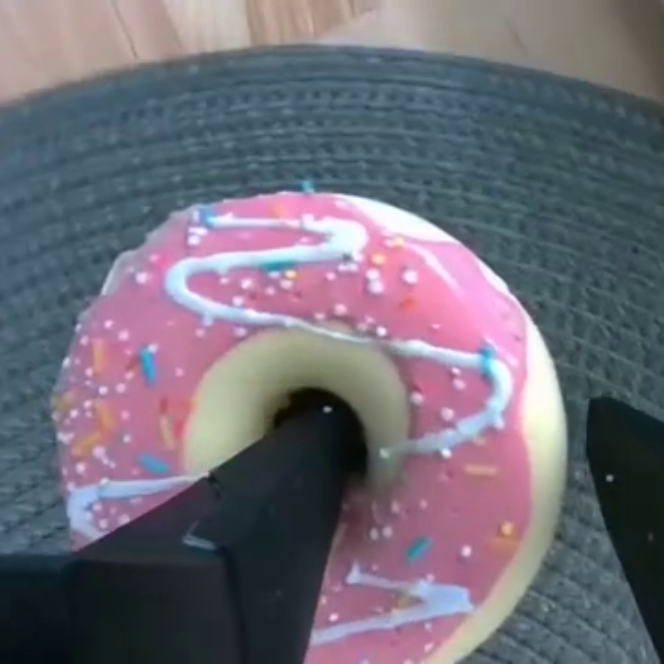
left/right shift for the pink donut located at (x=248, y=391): 42 millimetres left
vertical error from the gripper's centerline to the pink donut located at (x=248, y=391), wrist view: 6 millimetres up
